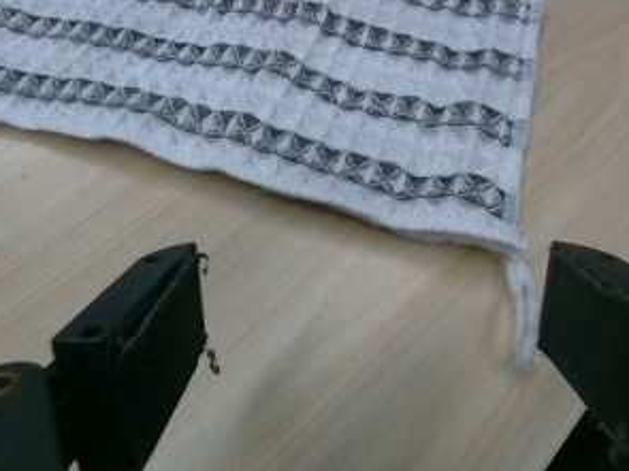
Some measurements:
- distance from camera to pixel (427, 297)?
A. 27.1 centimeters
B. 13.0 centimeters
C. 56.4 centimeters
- B
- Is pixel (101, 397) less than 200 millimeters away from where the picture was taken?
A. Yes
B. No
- A
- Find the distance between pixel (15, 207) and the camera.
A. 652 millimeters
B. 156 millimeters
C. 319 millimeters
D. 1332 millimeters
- B
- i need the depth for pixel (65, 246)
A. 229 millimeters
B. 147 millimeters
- B
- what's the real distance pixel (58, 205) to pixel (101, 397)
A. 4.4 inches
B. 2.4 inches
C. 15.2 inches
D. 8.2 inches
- A
